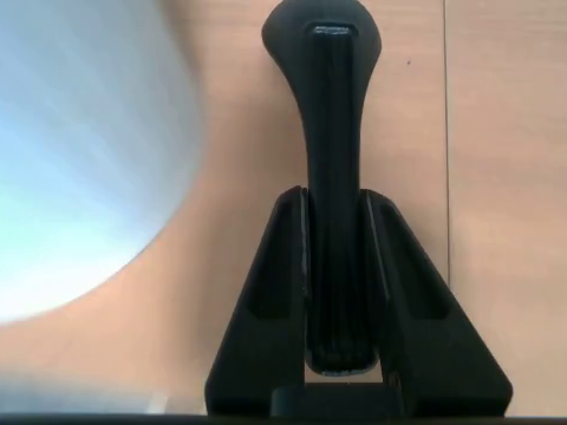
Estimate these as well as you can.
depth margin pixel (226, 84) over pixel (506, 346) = 6.7 cm
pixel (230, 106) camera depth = 23.1 cm
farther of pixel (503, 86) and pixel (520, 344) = Pixel (503, 86)
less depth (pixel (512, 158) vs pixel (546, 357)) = Pixel (546, 357)
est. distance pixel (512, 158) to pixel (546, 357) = 10.7 cm
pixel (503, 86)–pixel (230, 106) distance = 17.2 cm
